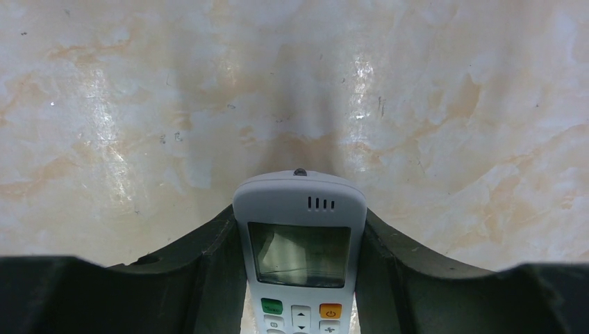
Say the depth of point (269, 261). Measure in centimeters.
12.6 cm
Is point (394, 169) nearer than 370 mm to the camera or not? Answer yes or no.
yes
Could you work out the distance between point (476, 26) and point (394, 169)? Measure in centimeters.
7.5 cm
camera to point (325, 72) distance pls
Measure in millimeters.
134 mm
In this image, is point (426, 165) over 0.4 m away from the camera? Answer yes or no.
no
